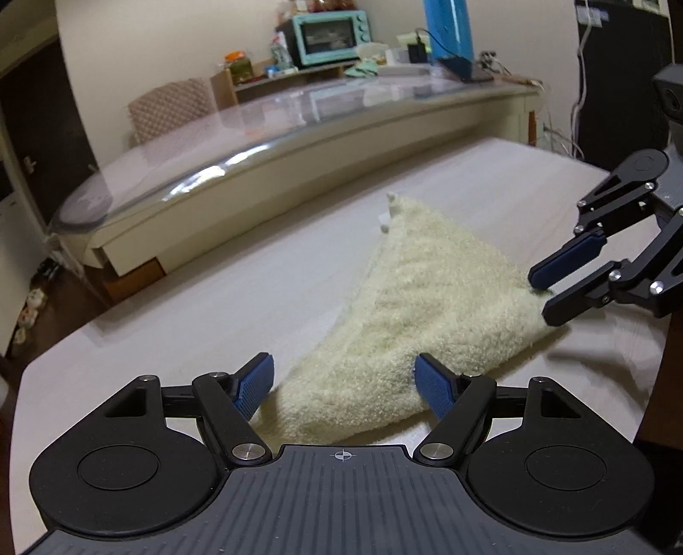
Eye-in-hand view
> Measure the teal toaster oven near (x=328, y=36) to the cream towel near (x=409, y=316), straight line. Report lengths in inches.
Straight line: 68.8 in.
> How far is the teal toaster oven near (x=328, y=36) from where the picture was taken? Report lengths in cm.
Its depth is about 133.0 cm.
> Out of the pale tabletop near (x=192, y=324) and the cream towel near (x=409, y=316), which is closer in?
The cream towel is closest.
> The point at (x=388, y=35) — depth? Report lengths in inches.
Looks like 51.9 in.
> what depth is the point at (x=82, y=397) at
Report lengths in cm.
Around 19.2 cm.
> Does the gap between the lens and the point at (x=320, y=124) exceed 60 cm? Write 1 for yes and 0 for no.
0
